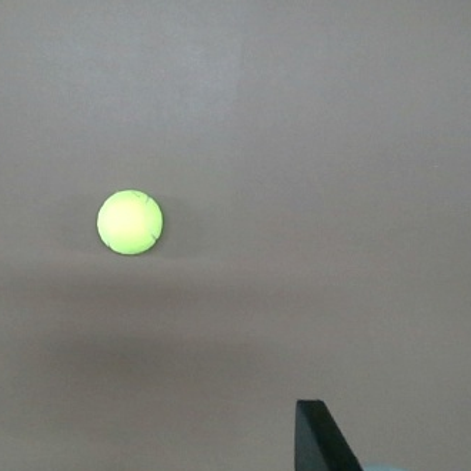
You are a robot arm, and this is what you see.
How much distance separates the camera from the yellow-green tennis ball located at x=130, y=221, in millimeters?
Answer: 550 mm, roughly.
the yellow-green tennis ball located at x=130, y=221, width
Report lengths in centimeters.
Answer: 6.5 cm wide.
